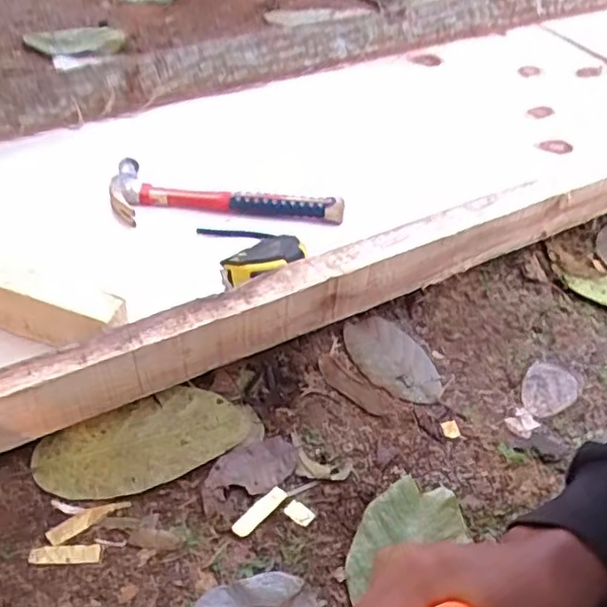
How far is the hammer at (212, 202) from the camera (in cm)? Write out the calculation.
Opposite edges: (110, 180), (340, 224)
Actual size parallel to the image plane ~ 27.1 cm
Size in pixels = sqrt((340 - 110)**2 + (224 - 180)**2) = 234 px
Focal length ~ 620 px
Distance from the camera = focal length * actual size / size in pixels = 620 * 27.1 / 234 = 71.8 cm
